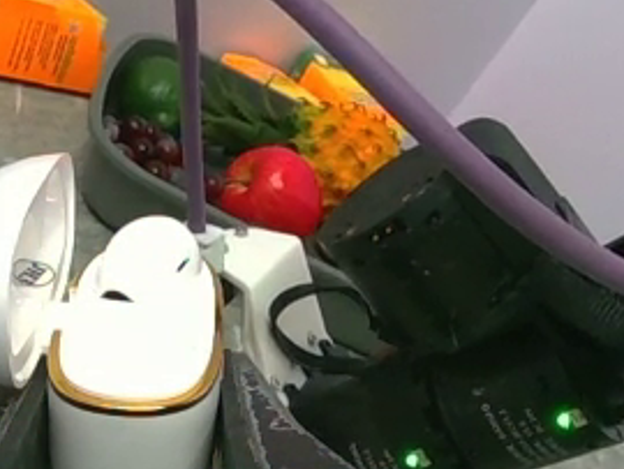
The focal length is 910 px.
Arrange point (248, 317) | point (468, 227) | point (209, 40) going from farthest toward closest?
point (209, 40) → point (248, 317) → point (468, 227)

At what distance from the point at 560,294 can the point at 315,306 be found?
12.5 centimetres

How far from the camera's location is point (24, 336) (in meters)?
0.119

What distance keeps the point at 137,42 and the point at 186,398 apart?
665 mm

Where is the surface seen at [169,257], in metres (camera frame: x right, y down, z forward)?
(-0.021, 0.003, 0.133)

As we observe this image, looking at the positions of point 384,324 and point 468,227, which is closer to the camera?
point 468,227

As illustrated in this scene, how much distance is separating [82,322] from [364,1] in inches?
33.21

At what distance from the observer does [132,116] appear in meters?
0.707

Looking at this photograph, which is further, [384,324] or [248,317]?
[248,317]

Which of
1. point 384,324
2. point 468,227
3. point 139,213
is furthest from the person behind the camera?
point 139,213

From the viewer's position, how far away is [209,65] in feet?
2.575

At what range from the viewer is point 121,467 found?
111 mm

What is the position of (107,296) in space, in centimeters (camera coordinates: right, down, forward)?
(-2.9, 0.9, 12.6)

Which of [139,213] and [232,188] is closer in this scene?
[139,213]

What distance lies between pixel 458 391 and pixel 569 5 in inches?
29.53

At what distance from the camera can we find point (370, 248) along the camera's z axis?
0.974ft

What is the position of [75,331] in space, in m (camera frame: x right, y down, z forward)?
(-0.032, 0.013, 0.118)

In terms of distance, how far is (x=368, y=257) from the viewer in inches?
11.80

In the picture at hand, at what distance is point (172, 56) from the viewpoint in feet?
2.572

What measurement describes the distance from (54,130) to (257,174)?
6.53 inches

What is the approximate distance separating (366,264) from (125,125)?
390 mm

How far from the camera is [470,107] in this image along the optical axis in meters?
1.063

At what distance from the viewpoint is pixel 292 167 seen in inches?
26.80
